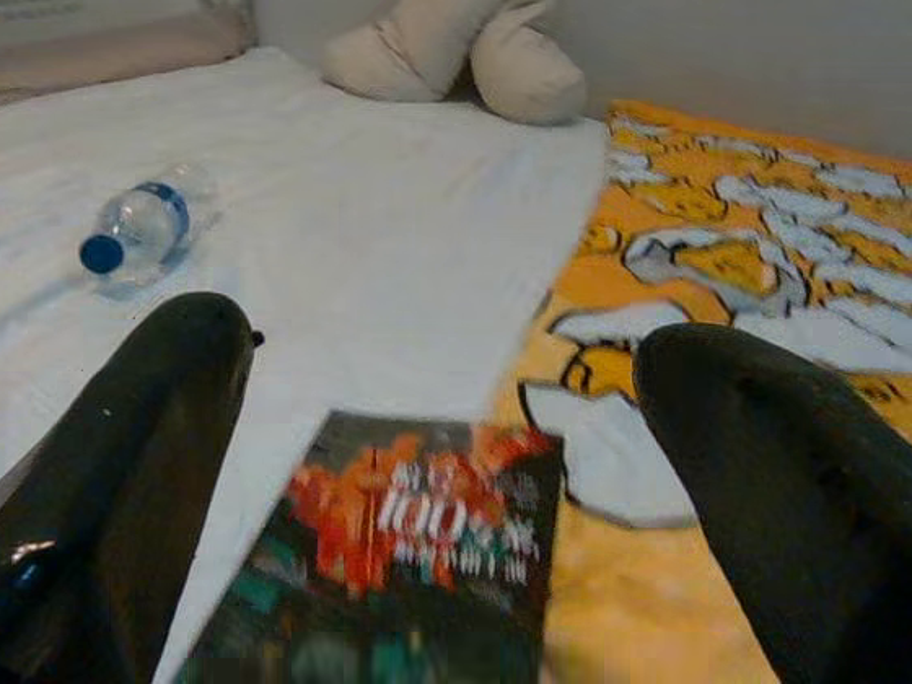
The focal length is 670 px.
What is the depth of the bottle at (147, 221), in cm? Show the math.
Real span ≈ 6.3 cm
Opposite edges: (119, 194), (178, 250)
Span in the image = √((178 - 119)² + (250 - 194)²) = 81 px
Depth = focal length × real span / span in the image = 670 × 6.3 / 81 = 52.1 cm
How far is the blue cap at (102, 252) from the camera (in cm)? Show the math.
Real span ≈ 2.9 cm
Opposite edges: (87, 268), (116, 239)
Span in the image = √((116 - 87)² + (268 - 239)²) = 41 px
Depth = focal length × real span / span in the image = 670 × 2.9 / 41 = 47.4 cm
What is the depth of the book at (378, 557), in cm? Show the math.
Real span ≈ 13.8 cm
Opposite edges: (253, 547), (550, 572)
Span in the image = √((550 - 253)² + (572 - 547)²) = 298 px
Depth = focal length × real span / span in the image = 670 × 13.8 / 298 = 31.0 cm
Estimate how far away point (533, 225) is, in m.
0.713
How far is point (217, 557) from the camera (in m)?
0.312
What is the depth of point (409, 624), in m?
0.282
